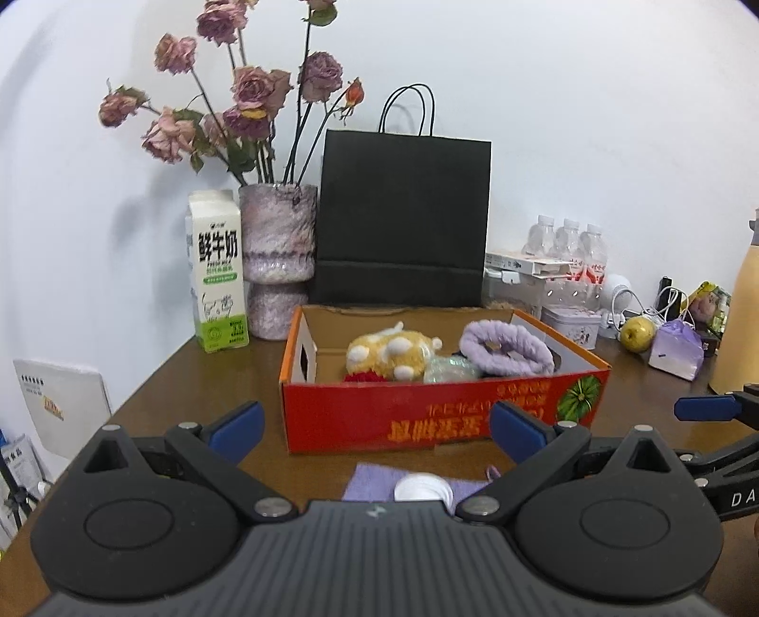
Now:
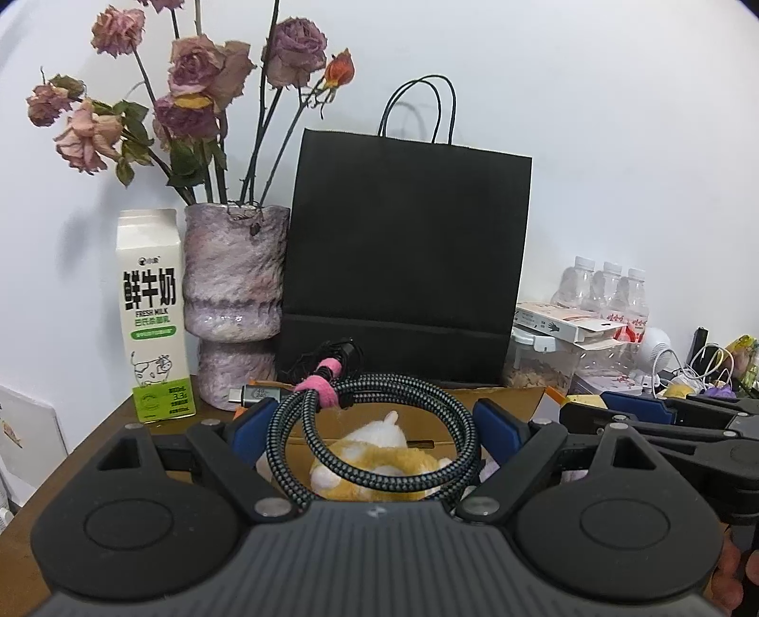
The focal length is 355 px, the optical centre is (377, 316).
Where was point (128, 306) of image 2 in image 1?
[202, 259]
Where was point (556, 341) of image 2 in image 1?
[519, 275]
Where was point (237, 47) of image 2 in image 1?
[280, 75]
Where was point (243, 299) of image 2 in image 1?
[288, 251]
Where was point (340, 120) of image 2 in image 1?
[349, 120]
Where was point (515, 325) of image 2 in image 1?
[488, 265]
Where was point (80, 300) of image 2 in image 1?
[133, 272]
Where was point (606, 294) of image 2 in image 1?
[569, 246]
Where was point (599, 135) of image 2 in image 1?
[556, 119]
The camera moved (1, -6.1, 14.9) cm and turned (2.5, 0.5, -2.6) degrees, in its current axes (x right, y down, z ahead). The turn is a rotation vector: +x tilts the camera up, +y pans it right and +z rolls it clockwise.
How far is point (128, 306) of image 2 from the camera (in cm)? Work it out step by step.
Match in image 1: (202, 259)
Lens distortion: too large to triangulate
Depth by eye: about 29.8 cm
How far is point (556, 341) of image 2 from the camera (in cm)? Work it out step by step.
Match in image 1: (519, 275)
Lens distortion: too large to triangulate
Depth by eye: about 38.5 cm
